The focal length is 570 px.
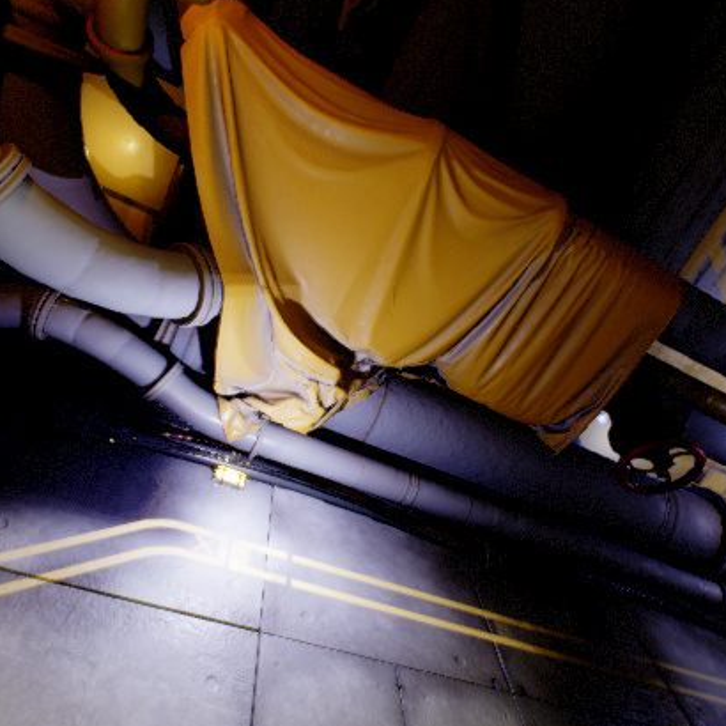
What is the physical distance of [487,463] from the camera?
4.53 metres

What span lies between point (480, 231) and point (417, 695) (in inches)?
110

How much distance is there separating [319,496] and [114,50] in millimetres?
2845

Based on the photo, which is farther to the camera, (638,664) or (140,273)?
(638,664)

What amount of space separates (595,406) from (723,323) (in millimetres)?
1163

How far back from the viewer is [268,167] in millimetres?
3393

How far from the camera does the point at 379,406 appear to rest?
168 inches

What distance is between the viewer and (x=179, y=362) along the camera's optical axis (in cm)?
368

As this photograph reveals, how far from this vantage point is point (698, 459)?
4496 millimetres

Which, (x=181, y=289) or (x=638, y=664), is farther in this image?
(x=638, y=664)

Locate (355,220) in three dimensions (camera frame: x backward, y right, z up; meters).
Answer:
(-3.61, -0.04, 0.89)

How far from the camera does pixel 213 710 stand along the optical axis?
2288mm

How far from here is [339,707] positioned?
2.55 metres

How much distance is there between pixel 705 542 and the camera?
5127 mm

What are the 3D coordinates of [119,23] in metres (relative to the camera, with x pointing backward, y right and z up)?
(-3.00, -1.22, 1.70)

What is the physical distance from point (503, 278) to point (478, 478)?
1682 mm

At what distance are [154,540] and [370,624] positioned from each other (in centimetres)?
124

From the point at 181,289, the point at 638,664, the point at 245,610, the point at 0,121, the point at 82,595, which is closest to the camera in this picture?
the point at 82,595

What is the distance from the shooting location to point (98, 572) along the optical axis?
8.64ft

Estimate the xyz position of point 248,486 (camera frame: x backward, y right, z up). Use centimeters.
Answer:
(-369, -73, -80)

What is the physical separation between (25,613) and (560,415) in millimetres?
3740

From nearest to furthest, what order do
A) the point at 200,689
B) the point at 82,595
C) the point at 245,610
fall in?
the point at 200,689 < the point at 82,595 < the point at 245,610

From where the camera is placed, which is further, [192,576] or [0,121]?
[0,121]
